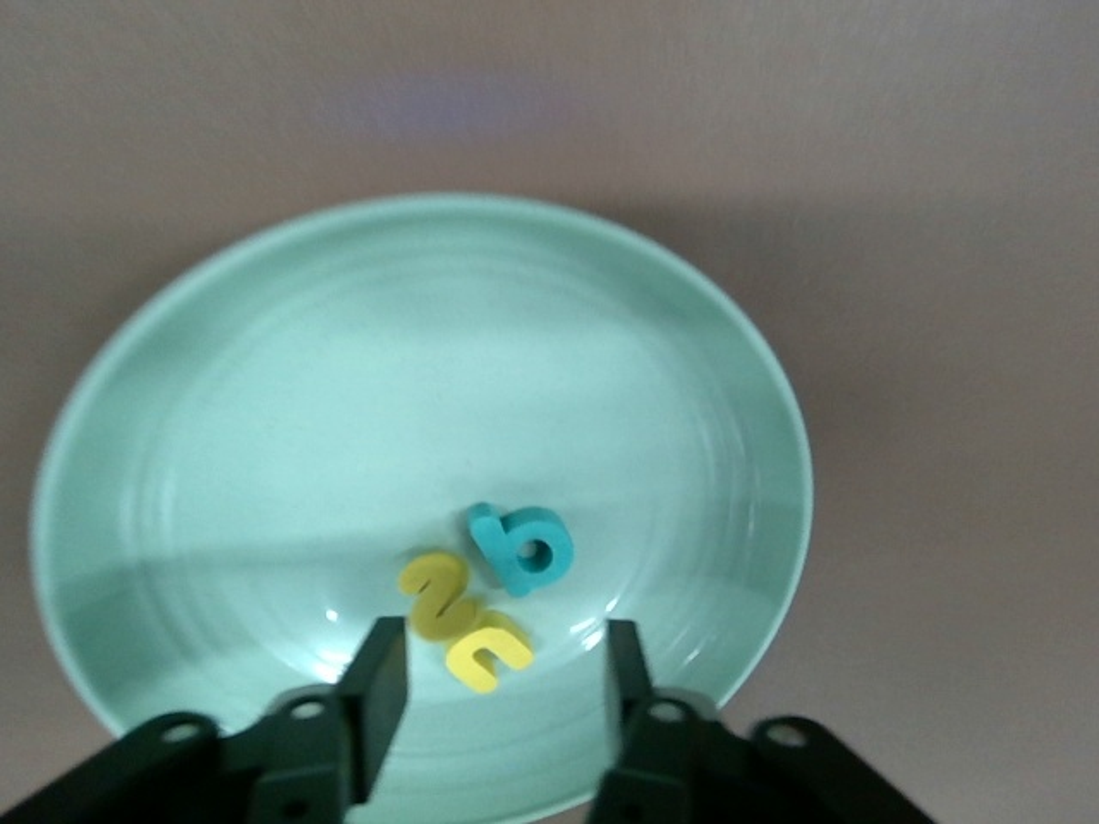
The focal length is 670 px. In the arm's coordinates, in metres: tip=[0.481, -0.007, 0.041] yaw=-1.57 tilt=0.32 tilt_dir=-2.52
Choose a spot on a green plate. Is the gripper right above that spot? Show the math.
Green plate: at (380, 368)
Spot straight below the gripper: (492, 575)
Offset right in the picture ~ -0.026 m
Offset up in the picture ~ 0.064 m
Picture right, in the arm's axes = (cos(yaw), sin(yaw)) = (cos(-1.57), sin(-1.57)) = (0.001, -1.000)
Picture up, in the arm's axes = (-sin(yaw), cos(yaw)) = (1.000, 0.001)
Move = offset right * picture right + offset up * picture up = -0.026 * (0.001, -1.000) + 0.064 * (1.000, 0.001) = (0.064, 0.026) m
Goal = tip + move = (0.481, -0.007) + (0.064, 0.026) = (0.545, 0.019) m
Distance to move = sqrt(0.064**2 + 0.026**2) = 0.069 m
Lined up (within 0.02 m)? 0.069 >= 0.02, so no
